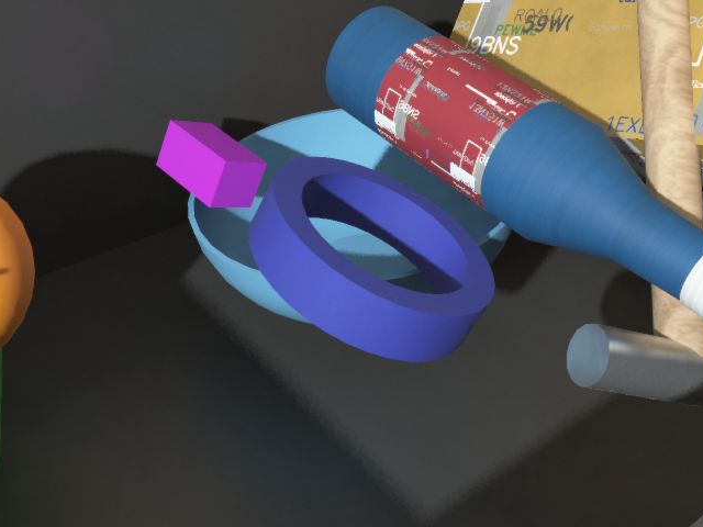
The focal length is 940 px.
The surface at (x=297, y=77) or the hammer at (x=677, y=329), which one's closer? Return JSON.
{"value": "hammer at (x=677, y=329)"}
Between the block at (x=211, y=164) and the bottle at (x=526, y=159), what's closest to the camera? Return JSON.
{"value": "bottle"}
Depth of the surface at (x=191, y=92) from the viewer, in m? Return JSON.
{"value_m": 0.547}
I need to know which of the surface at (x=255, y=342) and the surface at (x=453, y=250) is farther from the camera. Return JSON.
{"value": "surface at (x=255, y=342)"}
